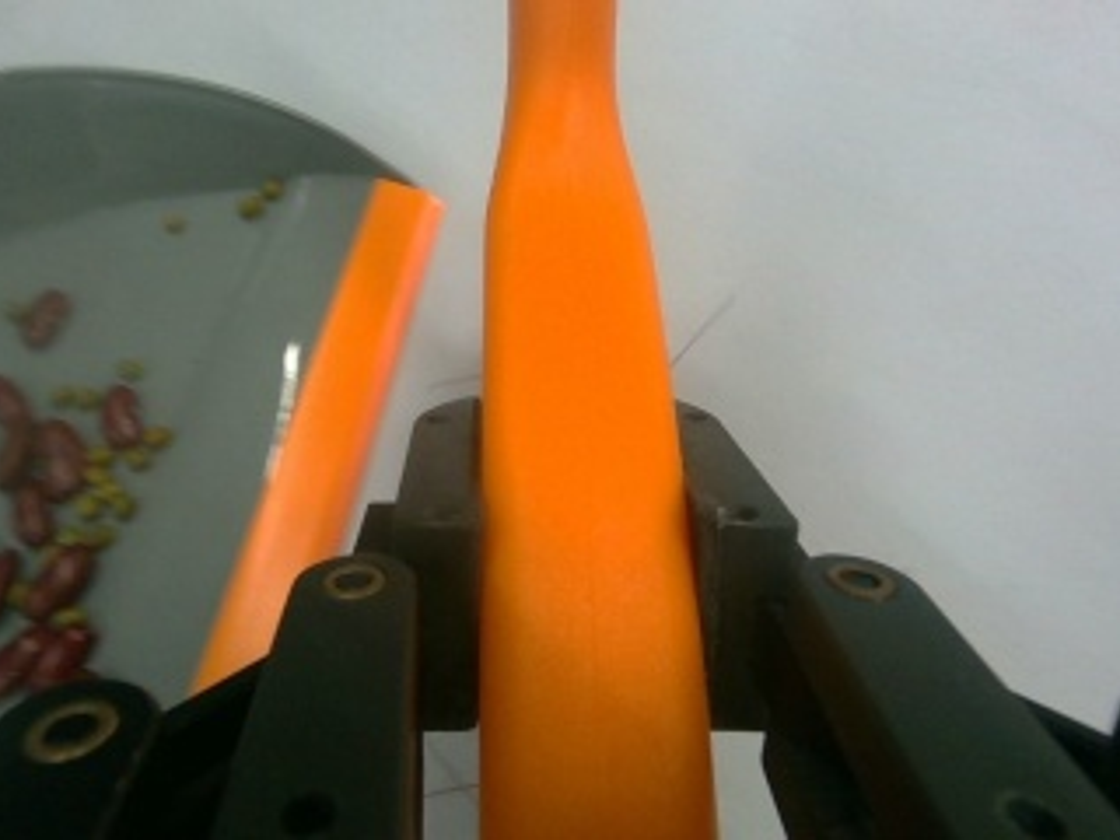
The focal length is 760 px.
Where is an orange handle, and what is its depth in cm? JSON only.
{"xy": [593, 712], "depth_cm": 7.2}
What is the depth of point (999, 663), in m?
0.137
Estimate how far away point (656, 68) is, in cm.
21.0
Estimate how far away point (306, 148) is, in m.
0.204
